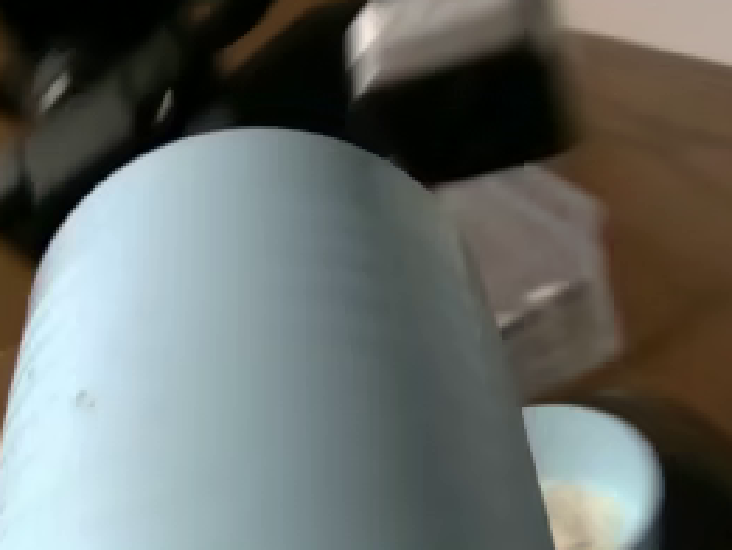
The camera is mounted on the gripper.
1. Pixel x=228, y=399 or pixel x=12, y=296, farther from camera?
pixel x=12, y=296
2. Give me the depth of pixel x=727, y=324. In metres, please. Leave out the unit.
0.545
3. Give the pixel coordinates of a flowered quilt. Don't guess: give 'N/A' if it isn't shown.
N/A
